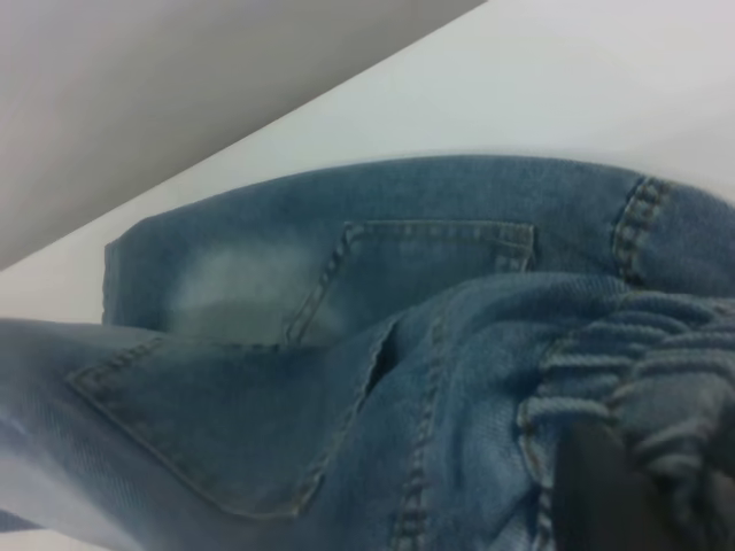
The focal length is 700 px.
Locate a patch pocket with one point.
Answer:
(415, 277)

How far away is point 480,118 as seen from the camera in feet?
1.06

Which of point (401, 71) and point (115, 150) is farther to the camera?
point (115, 150)

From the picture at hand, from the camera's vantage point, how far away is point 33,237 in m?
0.82

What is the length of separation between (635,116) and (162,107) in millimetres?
384

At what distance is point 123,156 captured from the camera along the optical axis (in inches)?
24.51

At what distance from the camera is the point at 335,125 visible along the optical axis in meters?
0.40

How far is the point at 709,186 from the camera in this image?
0.25m

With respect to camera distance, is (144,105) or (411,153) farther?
(144,105)

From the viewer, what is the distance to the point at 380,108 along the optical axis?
37.5 centimetres

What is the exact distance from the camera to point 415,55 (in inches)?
14.21

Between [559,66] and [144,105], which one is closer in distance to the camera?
[559,66]

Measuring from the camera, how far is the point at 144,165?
642 mm

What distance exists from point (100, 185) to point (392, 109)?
41.4 cm

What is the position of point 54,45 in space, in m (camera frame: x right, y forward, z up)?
(-0.202, 0.463, 0.155)

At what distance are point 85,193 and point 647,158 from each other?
1.907ft

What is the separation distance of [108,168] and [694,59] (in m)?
0.53

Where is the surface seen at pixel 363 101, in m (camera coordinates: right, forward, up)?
(0.001, 0.386, 0.099)
